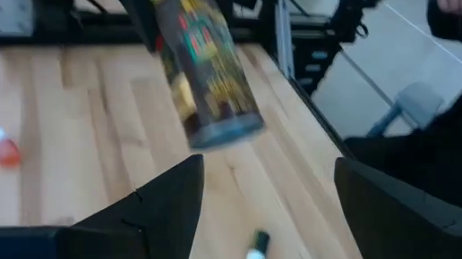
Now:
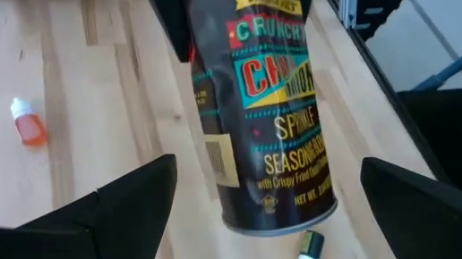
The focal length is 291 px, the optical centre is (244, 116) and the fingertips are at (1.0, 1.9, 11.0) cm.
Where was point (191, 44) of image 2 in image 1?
[159, 37]
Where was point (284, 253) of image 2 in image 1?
[234, 248]
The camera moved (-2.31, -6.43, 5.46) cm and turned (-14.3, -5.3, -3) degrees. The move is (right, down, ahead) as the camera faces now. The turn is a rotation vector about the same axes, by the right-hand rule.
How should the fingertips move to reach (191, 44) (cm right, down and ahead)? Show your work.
Same point in image 1: (159, 37)
Lens distortion: small
Without the rotation = (159, 37) rotated by (14.3, 5.3, 3) degrees = (187, -50)
Disparity in y = -50 − 44 = -94 px
Pixels from centre = -50 − 116 = -166 px
Depth = (focal length × move down − pixels from centre × move ahead) / disparity = (291 × (-6.43) − (-166) × 5.46) / (-94) = (-1871.13 − (-906.36)) / (-94) = -964.77 / (-94) = 10.3 cm
Right of the camera = (x − centre x) × depth / focal length = (191 − 244) × 10.3 / 291 = -1.9 cm
Down from the camera = (y − centre y) × depth / focal length = (44 − 116) × 10.3 / 291 = -2.5 cm
Offset = (right, down, depth) − fingertips = (-1.9, -2.5, 10.3) − (1.0, 1.9, 11.0) = (-2.9, -4.4, -0.7) cm
Between the fingers? no
